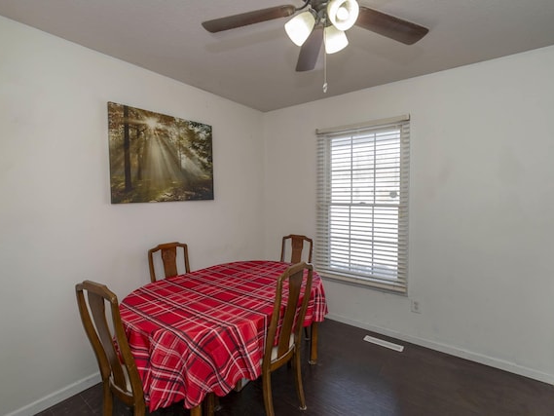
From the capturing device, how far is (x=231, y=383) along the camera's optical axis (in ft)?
4.59

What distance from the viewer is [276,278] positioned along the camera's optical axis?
223cm

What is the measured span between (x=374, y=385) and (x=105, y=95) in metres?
3.03

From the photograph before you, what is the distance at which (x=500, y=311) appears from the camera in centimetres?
224

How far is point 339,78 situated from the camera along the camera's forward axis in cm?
260

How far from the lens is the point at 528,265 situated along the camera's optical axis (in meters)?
2.12

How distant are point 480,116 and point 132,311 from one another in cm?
295

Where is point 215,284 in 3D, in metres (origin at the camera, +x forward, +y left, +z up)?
(2.09, 0.46, -0.58)

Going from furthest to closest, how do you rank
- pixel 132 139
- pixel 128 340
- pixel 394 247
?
pixel 394 247 > pixel 132 139 > pixel 128 340

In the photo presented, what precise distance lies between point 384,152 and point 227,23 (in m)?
2.01

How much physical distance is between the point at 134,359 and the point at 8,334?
3.59 feet

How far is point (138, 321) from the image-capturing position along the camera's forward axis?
147cm

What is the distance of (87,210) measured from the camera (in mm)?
2113

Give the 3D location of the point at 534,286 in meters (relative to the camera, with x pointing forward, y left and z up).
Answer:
(2.10, -2.00, -0.61)

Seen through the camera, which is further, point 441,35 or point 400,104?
point 400,104

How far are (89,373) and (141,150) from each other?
178cm

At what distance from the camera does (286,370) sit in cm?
225

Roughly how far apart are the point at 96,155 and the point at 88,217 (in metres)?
0.48

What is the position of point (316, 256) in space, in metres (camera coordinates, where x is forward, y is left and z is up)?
(3.29, -0.48, -0.58)

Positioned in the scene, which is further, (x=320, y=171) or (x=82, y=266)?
(x=320, y=171)

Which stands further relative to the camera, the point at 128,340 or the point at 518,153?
the point at 518,153

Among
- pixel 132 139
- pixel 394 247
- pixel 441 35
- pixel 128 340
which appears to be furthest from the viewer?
pixel 394 247

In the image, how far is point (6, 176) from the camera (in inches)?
69.6
